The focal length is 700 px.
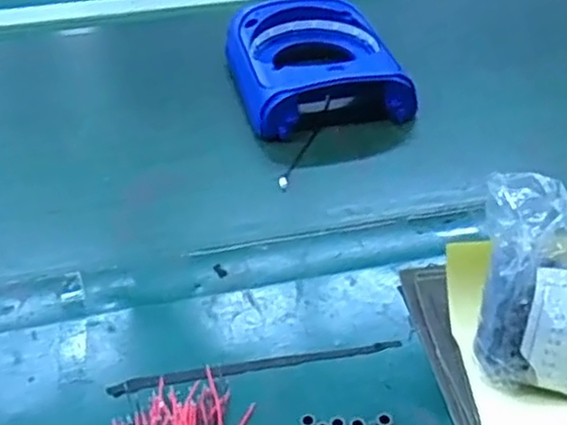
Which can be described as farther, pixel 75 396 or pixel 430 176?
pixel 430 176

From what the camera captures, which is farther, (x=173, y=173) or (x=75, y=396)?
(x=173, y=173)

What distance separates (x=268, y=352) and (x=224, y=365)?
0.104 feet

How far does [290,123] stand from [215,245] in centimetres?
16.5

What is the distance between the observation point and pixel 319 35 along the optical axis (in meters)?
0.785

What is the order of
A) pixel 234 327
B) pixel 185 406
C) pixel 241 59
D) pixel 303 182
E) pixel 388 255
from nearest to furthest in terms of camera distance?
pixel 185 406 < pixel 234 327 < pixel 388 255 < pixel 303 182 < pixel 241 59

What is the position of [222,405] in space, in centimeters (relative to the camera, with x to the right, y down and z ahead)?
(-3.9, 12.4, 45.2)

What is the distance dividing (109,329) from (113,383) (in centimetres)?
5.1

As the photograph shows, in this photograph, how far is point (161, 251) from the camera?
0.572 metres

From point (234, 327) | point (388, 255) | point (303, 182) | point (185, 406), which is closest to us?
point (185, 406)

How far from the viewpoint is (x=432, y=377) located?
0.467m

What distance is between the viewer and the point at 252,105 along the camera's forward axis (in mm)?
725

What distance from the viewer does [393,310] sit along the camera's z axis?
1.691 ft

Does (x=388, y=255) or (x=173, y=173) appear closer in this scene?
(x=388, y=255)

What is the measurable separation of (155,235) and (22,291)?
0.372ft

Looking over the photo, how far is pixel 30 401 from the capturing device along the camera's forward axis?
466 mm

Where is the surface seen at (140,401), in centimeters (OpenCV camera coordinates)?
(-9.2, 12.2, 45.1)

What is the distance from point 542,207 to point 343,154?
30.0 cm

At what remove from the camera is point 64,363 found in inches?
19.24

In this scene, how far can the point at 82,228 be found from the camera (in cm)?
60.5

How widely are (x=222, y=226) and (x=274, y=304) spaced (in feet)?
0.337

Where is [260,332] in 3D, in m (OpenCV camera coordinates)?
(-0.016, 0.086, 0.502)

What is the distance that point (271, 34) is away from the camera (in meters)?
0.795
